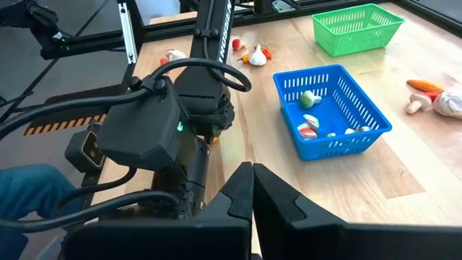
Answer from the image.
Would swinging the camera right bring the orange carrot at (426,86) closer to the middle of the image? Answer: yes
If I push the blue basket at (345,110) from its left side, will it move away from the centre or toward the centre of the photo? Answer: away from the centre
